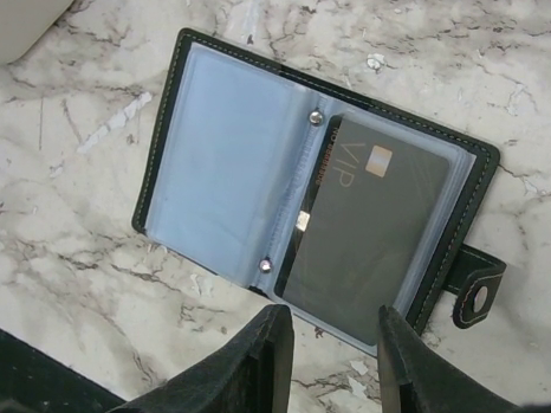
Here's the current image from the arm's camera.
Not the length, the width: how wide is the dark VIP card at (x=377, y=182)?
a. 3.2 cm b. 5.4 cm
b. 5.4 cm
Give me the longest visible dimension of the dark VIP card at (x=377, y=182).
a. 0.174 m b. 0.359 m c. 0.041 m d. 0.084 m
d. 0.084 m
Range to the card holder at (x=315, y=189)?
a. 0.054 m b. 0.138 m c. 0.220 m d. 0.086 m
c. 0.220 m
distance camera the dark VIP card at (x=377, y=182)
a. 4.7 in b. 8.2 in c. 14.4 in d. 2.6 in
b. 8.2 in
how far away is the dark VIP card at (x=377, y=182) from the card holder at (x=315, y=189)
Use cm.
2.9 cm
